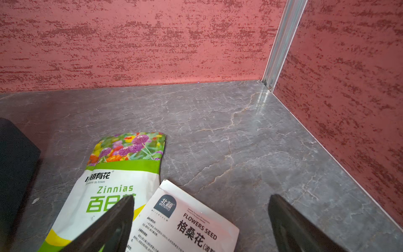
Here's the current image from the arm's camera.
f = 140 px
Work out how far the gripper fingertips are from the white packet seen at x=185, y=224. [millimeters] Number only.
=> 91
